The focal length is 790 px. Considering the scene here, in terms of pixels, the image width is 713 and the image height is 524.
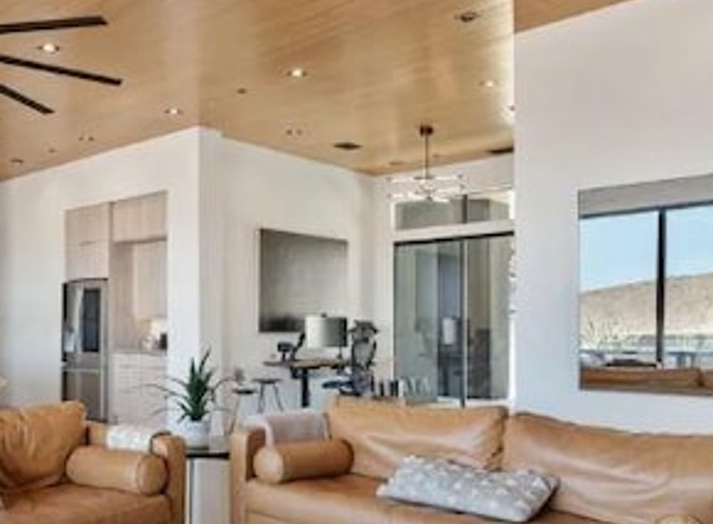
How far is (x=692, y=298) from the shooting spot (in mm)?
5331

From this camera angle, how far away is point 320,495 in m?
3.81

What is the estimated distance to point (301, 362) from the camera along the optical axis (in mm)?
8660

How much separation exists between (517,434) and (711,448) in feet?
2.63

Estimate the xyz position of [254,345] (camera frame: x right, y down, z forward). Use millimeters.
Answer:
(-1152, 931, 8574)

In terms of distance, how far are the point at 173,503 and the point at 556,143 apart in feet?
11.9

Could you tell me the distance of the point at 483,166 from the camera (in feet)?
32.4

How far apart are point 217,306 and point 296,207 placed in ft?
6.31

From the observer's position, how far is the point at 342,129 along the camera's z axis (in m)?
8.42

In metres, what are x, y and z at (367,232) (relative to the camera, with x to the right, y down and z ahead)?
(0.08, -0.36, 10.50)

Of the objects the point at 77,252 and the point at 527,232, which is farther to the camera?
the point at 77,252

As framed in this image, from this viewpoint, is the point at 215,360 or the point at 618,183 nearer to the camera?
the point at 618,183

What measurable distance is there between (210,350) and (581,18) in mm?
4358

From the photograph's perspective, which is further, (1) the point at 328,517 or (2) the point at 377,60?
(2) the point at 377,60

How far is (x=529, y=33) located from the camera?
5.93 meters

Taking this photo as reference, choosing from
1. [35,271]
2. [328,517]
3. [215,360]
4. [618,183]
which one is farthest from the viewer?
[35,271]

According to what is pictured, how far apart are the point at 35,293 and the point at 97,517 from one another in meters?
6.92

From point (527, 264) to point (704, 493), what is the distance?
2.67 m

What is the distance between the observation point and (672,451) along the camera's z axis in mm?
3509

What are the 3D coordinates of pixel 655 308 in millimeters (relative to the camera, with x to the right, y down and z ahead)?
(1836, 321, 5416)

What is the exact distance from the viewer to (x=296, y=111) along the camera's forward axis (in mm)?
7689

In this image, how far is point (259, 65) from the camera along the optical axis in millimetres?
6283

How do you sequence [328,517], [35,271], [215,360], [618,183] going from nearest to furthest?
[328,517]
[618,183]
[215,360]
[35,271]
